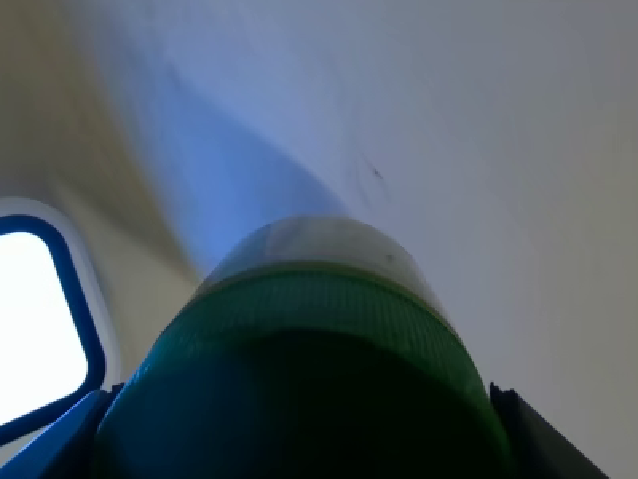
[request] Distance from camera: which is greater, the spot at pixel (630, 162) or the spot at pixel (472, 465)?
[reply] spot at pixel (630, 162)
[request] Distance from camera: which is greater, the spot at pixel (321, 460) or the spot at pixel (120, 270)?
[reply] spot at pixel (120, 270)
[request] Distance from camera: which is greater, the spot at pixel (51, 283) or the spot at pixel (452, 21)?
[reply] spot at pixel (51, 283)
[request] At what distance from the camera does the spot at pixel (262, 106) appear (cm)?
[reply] 18.7
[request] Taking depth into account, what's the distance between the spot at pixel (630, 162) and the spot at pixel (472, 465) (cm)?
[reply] 12.1
